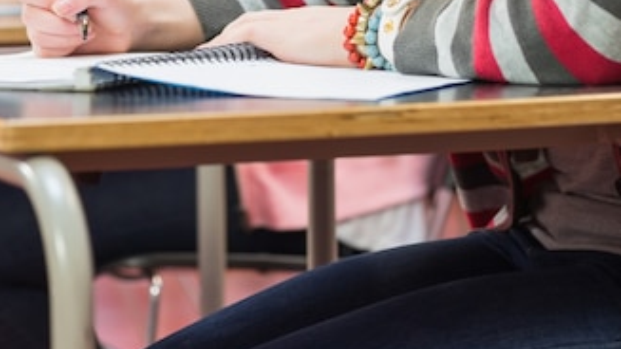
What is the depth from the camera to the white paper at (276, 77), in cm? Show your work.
Edges: (100, 58), (422, 93)
True size across the line of sight ≈ 24.6 cm
Size in pixels = √((422 − 100)² + (93 − 58)²) = 324 px
Focal length ≈ 3860 px
Depth = focal length × true size ÷ size in pixels = 3860 × 24.6 ÷ 324 = 293.1 cm
